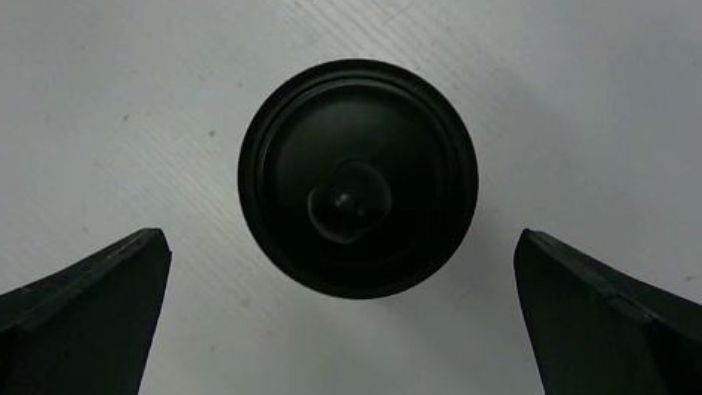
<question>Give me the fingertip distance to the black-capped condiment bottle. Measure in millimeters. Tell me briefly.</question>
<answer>Around 42 mm, I'd say.</answer>
